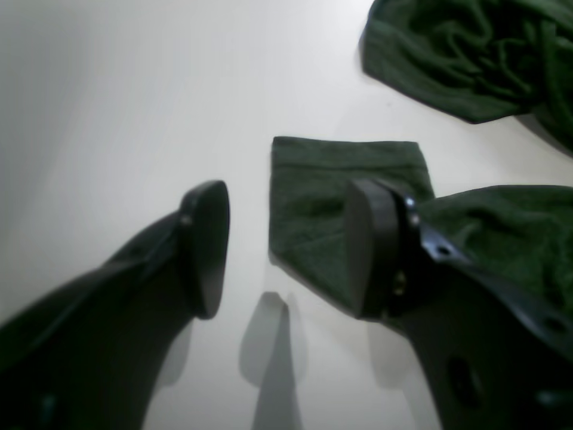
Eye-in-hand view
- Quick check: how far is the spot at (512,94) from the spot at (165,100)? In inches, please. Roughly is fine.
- 10 in
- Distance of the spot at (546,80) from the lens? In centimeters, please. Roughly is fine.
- 22 cm
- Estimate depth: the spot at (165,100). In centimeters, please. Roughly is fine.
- 22 cm
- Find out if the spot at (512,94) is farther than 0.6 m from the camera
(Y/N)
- N
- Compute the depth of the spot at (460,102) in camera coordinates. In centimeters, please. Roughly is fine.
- 23 cm
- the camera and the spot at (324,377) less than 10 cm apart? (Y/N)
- N
